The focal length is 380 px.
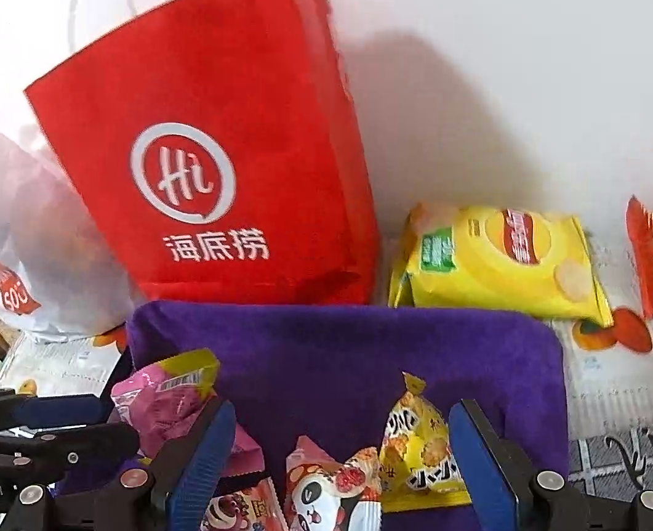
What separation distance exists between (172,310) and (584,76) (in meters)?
0.437

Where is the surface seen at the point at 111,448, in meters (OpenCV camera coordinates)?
(-0.100, 0.080, 0.137)

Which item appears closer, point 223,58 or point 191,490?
point 191,490

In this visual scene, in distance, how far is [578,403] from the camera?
213 millimetres

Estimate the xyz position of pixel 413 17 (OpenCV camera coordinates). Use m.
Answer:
(0.070, -0.212, 0.266)

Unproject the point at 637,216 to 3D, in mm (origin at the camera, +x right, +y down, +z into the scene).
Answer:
(304, -58, 280)

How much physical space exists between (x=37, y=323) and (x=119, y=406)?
233mm

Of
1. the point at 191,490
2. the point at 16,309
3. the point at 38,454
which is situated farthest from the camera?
the point at 16,309

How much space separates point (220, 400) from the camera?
108mm

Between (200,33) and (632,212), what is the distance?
0.398 meters

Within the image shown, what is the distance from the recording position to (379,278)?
0.340 metres

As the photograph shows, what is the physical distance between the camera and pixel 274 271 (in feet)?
0.949

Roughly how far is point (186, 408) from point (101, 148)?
19.6cm

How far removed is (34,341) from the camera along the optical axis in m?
0.390

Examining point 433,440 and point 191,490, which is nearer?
point 191,490

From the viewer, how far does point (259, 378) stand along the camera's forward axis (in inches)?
11.31

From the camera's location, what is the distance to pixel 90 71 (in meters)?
0.193

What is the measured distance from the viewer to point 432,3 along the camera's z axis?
0.253 meters

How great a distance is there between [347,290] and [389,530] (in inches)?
6.91

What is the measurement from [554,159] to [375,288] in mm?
220

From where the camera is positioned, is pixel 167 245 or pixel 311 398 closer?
pixel 311 398

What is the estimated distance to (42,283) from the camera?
30.1 centimetres

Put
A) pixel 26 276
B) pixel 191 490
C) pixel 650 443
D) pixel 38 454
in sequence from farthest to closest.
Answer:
pixel 26 276 → pixel 650 443 → pixel 38 454 → pixel 191 490
